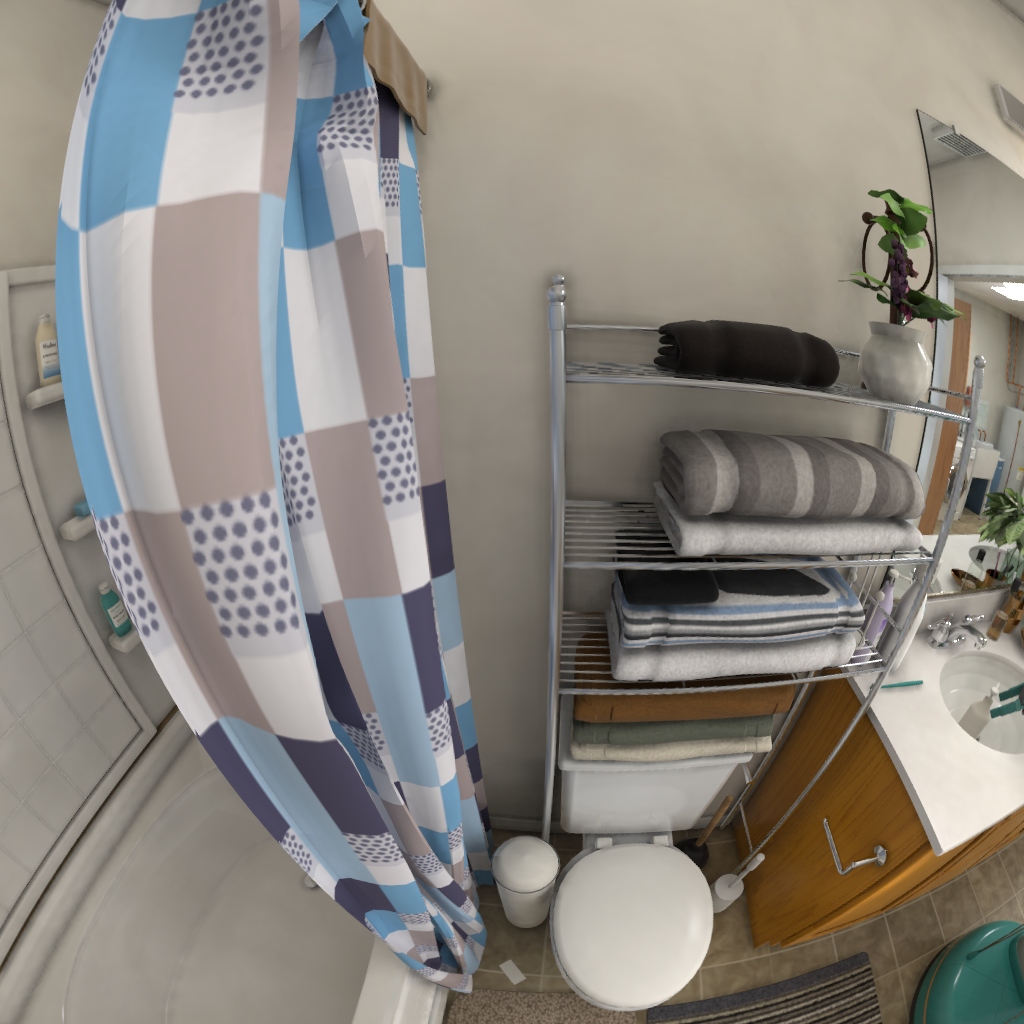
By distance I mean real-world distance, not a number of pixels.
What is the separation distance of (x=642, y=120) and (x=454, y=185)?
31.9cm

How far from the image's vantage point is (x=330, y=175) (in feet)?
0.84

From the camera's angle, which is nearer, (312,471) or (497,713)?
(312,471)

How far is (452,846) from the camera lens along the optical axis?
586mm

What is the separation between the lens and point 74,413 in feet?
0.43

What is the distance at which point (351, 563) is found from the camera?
36.7 cm

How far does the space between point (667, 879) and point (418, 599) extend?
92.0 centimetres

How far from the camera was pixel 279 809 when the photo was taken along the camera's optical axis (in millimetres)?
279

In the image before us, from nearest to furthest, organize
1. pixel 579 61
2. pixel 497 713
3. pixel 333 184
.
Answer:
1. pixel 333 184
2. pixel 579 61
3. pixel 497 713

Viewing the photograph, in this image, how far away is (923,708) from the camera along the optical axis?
55.2 cm

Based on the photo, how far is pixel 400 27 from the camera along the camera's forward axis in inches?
16.16

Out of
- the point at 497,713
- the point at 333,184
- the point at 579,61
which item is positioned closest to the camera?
the point at 333,184

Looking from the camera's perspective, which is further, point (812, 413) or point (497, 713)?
point (497, 713)

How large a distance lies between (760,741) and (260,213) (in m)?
0.98

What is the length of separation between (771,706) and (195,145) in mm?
952

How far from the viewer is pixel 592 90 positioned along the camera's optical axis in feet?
1.49

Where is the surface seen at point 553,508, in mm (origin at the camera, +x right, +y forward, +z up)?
(48, 503, 4)

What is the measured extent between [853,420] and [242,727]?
0.94 m

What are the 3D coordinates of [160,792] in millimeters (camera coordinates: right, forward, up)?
(-1062, 825, -847)

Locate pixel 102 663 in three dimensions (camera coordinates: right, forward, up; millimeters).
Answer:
(-1138, 787, -421)

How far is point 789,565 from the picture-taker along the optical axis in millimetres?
498

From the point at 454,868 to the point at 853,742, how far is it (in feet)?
2.82

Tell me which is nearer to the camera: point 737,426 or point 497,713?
point 737,426
